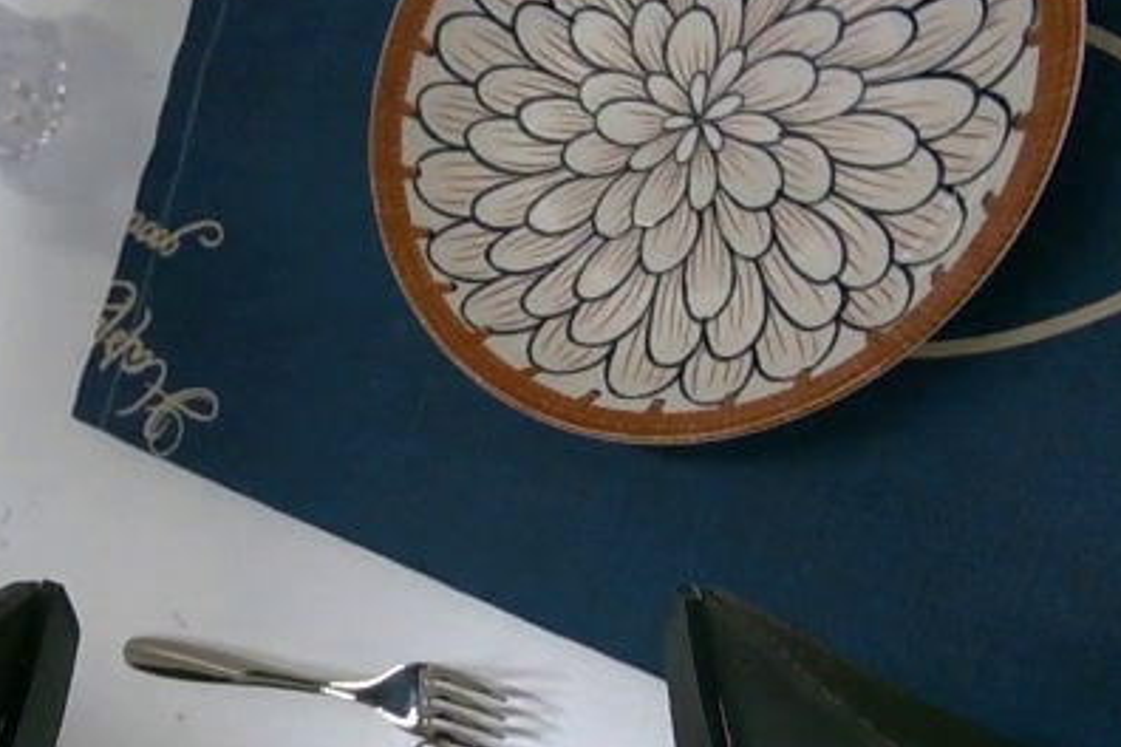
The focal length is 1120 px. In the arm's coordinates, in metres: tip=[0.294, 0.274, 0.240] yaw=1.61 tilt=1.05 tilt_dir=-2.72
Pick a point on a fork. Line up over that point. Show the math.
Fork: pixel (423, 697)
Where the gripper would land: (791, 578)
Offset right in the image ≈ -0.131 m
Offset up in the image ≈ -0.045 m
Image right, in the arm's axes = (cos(yaw), sin(yaw)) = (cos(1.61), sin(1.61)) = (-0.039, 0.999)
Image up, in the arm's axes = (-sin(yaw), cos(yaw)) = (-0.999, -0.039)
Move = offset right × image right + offset up × image up = -0.131 × (-0.039, 0.999) + (-0.045) × (-0.999, -0.039) = (0.050, -0.129) m
Goal = tip + move = (0.294, 0.274) + (0.050, -0.129) = (0.344, 0.145) m
Length of the move = √(0.050² + (-0.129)²) = 0.138 m
Lined up to begin with (within 0.02 m)? 0.138 ≥ 0.02, so no
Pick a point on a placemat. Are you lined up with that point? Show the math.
Placemat: pixel (1034, 527)
Where the gripper would land: (791, 578)
Offset right in the image ≈ 0.065 m
Offset up in the image ≈ 0.014 m
Image right, in the arm's axes = (cos(yaw), sin(yaw)) = (cos(1.61), sin(1.61)) = (-0.039, 0.999)
Image up, in the arm's axes = (-sin(yaw), cos(yaw)) = (-0.999, -0.039)
Move = offset right × image right + offset up × image up = 0.065 × (-0.039, 0.999) + 0.014 × (-0.999, -0.039) = (-0.017, 0.064) m
Goal = tip + move = (0.294, 0.274) + (-0.017, 0.064) = (0.277, 0.338) m
Length of the move = √((-0.017)² + 0.064²) = 0.066 m
Lined up (within 0.02 m)? 0.066 ≥ 0.02, so no
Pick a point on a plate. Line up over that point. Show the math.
Plate: pixel (731, 69)
Where the gripper would land: (791, 578)
Offset right in the image ≈ -0.012 m
Offset up in the image ≈ 0.155 m
Image right, in the arm's axes = (cos(yaw), sin(yaw)) = (cos(1.61), sin(1.61)) = (-0.039, 0.999)
Image up, in the arm's axes = (-sin(yaw), cos(yaw)) = (-0.999, -0.039)
Move = offset right × image right + offset up × image up = -0.012 × (-0.039, 0.999) + 0.155 × (-0.999, -0.039) = (-0.154, -0.018) m
Goal = tip + move = (0.294, 0.274) + (-0.154, -0.018) = (0.140, 0.256) m
Length of the move = √((-0.154)² + (-0.018)²) = 0.155 m
Lined up to begin with (within 0.02 m)? 0.155 ≥ 0.02, so no
